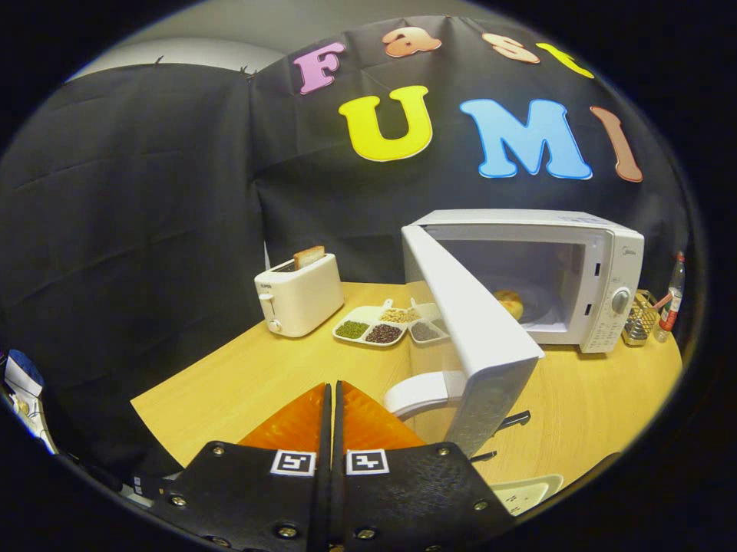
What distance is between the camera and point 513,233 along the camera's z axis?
1.061 ft

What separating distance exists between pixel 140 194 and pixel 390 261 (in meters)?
0.846

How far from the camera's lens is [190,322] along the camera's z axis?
26.49 inches

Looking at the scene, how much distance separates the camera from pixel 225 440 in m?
0.237

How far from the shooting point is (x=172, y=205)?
588 millimetres

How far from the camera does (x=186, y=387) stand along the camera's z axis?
13.67 inches

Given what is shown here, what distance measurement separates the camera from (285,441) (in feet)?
0.240

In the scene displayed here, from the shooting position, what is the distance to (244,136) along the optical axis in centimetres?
77.0

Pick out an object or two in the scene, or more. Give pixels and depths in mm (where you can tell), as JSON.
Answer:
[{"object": "bottle", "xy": [676, 292]}, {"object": "white toaster", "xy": [299, 294], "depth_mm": 501}, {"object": "wire basket", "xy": [640, 318]}, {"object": "curved white handle", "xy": [418, 391]}, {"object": "white microwave", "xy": [595, 284]}, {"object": "wooden table", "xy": [239, 383], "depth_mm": 376}]

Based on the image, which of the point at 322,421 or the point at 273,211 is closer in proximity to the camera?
the point at 322,421

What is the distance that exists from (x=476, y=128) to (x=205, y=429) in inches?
39.04

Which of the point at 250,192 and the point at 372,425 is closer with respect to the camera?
the point at 372,425

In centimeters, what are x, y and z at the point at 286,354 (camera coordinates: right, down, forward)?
(-16.1, 18.1, 46.2)

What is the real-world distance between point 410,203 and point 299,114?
574 millimetres

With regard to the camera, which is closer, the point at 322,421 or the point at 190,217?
the point at 322,421

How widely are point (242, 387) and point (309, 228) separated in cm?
65.8

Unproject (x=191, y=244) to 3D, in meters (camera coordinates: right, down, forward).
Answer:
(-0.570, -0.125, 0.668)

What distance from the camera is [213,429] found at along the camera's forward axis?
25.5cm
